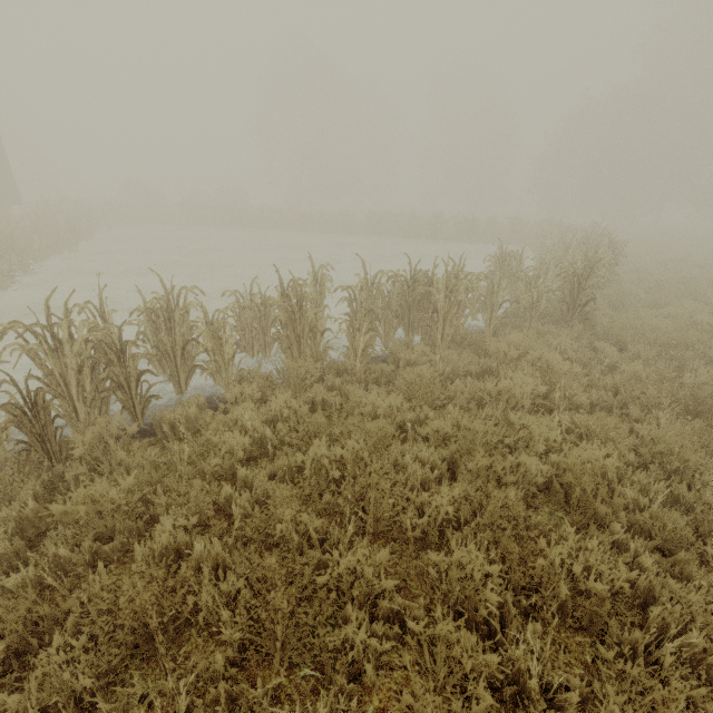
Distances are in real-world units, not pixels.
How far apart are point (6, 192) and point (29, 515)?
25176 millimetres

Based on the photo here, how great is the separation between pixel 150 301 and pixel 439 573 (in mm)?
5516

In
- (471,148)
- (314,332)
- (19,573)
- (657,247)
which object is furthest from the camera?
(471,148)

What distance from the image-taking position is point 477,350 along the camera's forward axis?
706cm

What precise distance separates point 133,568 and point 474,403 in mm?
4247

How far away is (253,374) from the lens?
594 cm

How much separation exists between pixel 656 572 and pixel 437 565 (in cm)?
181

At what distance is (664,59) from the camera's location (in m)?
28.7

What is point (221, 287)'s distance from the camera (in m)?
14.0

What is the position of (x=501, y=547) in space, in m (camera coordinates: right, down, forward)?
(1.30, 1.71, 3.19)

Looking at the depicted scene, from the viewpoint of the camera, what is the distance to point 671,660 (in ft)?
7.21

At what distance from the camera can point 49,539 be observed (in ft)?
10.7

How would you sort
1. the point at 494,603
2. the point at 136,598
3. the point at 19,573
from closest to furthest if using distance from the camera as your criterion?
the point at 136,598
the point at 494,603
the point at 19,573

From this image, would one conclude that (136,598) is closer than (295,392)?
Yes

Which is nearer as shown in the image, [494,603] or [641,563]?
[494,603]

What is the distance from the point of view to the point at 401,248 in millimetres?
23266

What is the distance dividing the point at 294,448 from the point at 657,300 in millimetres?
11372

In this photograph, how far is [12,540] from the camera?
303 centimetres

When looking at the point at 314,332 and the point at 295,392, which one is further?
the point at 314,332

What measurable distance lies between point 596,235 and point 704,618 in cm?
1719

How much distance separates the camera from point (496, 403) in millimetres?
5480
